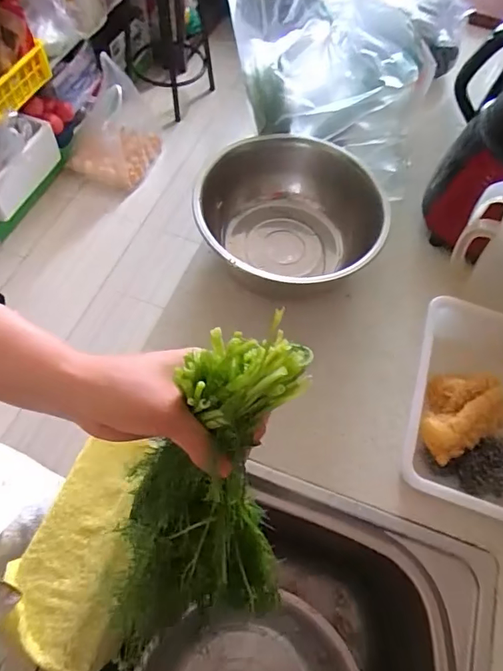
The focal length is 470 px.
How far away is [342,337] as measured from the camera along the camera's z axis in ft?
2.237

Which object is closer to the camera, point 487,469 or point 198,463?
point 198,463

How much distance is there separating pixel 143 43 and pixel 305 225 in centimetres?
168.4

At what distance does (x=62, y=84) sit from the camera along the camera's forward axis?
1.645m

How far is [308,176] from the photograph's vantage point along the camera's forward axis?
2.279 ft

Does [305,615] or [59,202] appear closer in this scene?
[305,615]

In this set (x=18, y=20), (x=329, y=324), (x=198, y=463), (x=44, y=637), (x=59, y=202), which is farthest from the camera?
(x=59, y=202)

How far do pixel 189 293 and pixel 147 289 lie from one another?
937 millimetres

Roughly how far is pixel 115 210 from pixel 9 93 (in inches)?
18.72

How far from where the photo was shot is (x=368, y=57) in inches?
26.68

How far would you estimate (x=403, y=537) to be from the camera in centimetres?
55.7

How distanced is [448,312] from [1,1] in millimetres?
1485

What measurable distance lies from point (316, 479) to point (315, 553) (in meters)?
0.262

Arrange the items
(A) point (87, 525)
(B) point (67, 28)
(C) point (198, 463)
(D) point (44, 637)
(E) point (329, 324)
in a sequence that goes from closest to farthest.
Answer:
(C) point (198, 463) < (D) point (44, 637) < (A) point (87, 525) < (E) point (329, 324) < (B) point (67, 28)

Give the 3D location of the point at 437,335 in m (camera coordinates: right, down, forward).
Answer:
(0.267, -0.001, 0.674)

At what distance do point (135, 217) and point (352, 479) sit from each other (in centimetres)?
134.7

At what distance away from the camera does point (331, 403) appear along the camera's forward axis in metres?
0.638

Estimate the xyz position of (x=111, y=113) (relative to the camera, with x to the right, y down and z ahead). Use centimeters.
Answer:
(-53.2, -84.3, 175.1)

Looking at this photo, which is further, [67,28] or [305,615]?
[67,28]

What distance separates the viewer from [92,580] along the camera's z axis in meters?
0.508

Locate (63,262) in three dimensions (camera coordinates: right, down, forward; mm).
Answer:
(-664, -259, 1657)

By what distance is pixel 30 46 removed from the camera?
4.410 feet

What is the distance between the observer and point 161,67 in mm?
2062
